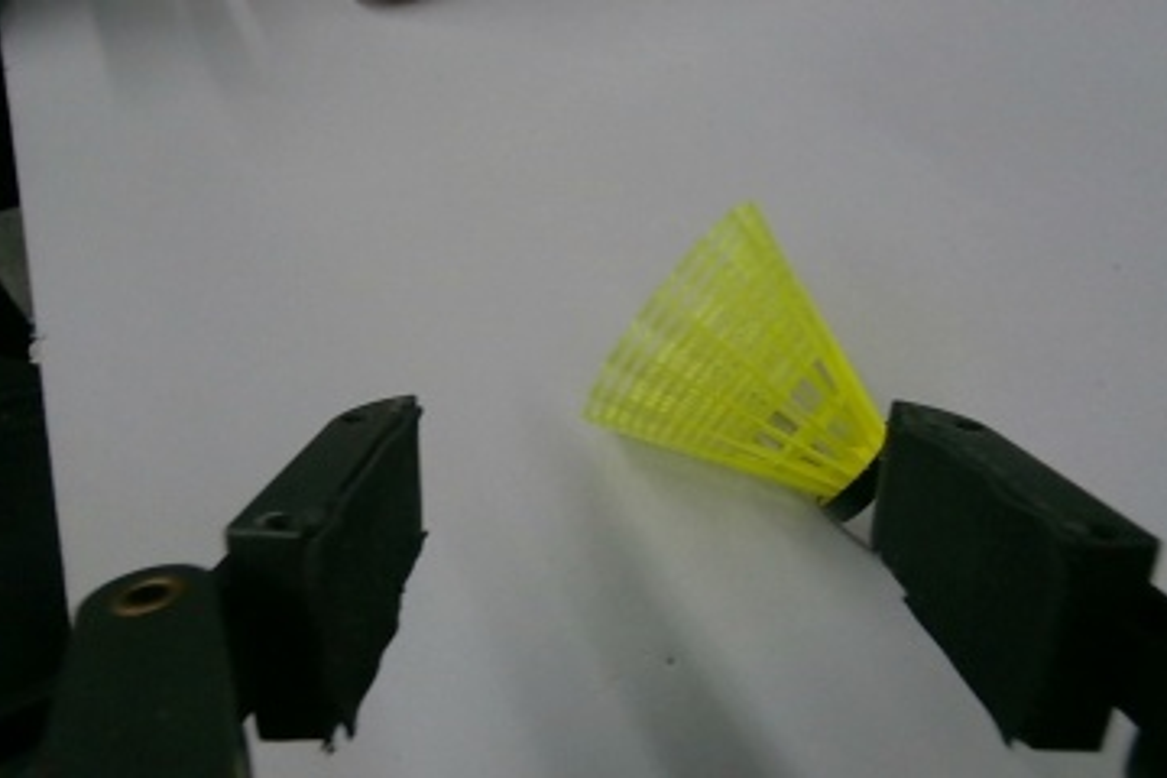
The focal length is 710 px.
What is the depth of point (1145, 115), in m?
0.237
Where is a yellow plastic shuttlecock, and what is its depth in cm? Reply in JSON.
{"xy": [724, 384], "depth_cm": 15.0}
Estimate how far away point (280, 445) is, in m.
0.199
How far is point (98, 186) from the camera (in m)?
0.279
